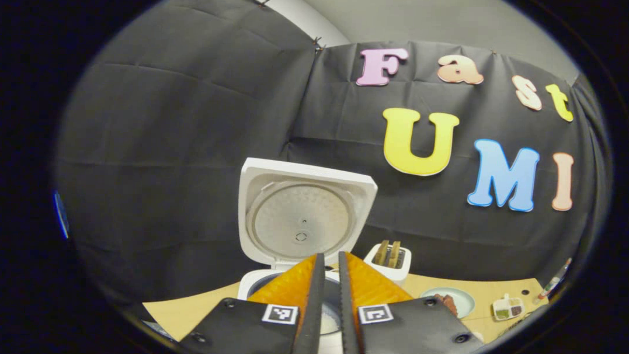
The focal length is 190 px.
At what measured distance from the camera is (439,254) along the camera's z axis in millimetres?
611

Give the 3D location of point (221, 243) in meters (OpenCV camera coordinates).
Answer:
(-0.482, 0.387, 0.816)

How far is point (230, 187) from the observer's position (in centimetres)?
83.7

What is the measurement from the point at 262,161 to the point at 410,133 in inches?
27.07

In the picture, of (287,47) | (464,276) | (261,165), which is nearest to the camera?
(261,165)

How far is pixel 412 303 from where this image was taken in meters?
0.059

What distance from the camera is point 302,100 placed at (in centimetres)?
111.8

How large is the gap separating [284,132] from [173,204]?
742 millimetres

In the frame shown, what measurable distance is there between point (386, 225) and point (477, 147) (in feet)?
1.872

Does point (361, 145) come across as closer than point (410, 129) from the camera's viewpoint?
No

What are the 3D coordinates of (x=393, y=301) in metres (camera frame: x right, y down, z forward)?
(0.038, 0.072, 0.068)

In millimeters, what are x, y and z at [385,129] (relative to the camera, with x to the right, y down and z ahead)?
(332, -251, 803)

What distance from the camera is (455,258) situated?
56.0 centimetres

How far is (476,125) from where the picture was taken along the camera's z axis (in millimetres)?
552

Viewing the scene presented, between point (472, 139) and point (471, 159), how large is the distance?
0.101 meters

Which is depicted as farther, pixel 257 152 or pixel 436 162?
pixel 257 152

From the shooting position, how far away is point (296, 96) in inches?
42.14

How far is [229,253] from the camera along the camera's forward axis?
0.852 m

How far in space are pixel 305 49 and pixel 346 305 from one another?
1.453 meters

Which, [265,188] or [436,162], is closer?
[265,188]

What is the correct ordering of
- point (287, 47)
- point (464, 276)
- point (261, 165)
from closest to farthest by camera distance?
point (261, 165) → point (464, 276) → point (287, 47)

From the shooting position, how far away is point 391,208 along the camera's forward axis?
0.760m

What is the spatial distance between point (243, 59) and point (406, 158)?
96.8cm
